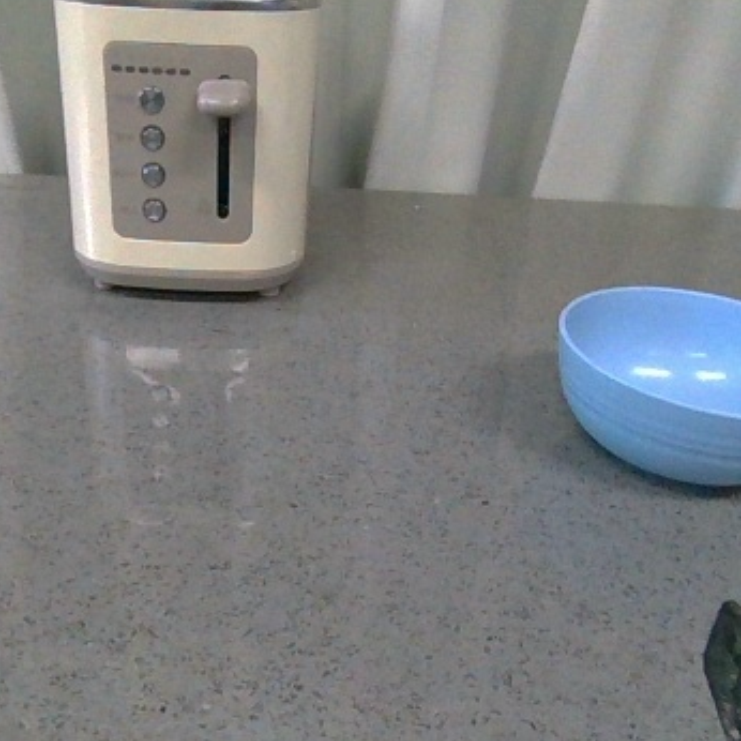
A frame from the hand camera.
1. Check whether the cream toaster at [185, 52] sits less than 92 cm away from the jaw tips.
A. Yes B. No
A
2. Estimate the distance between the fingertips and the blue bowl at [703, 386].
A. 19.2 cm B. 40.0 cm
B
